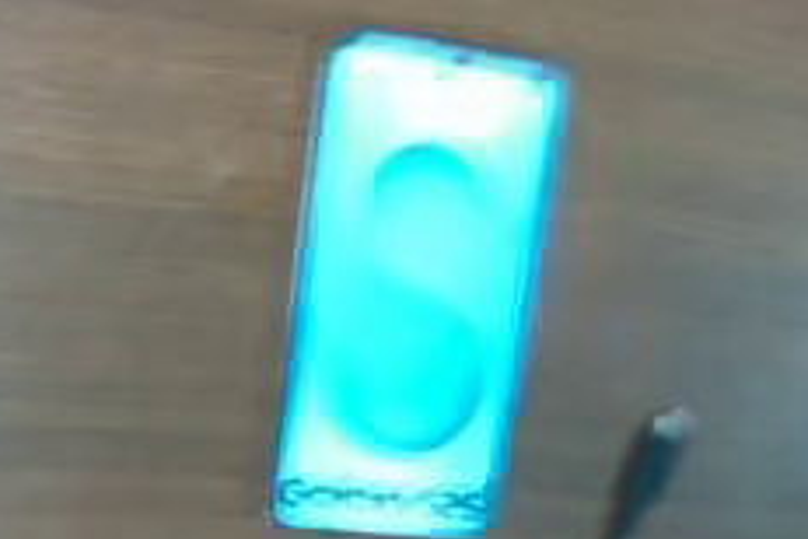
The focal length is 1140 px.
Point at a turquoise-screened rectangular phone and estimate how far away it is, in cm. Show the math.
Position in the image: (424, 204)
Edge pixels: (373, 532), (451, 45)
Size in the image = √((451 − 373)² + (532 − 45)²) = 493 px
True size ≈ 14.8 cm
Distance from the camera = focal length × true size / size in the image = 1140 × 14.8 / 493 = 34.2 cm
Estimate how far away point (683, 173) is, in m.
0.36
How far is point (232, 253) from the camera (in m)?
0.33
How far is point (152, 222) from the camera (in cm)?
32.5
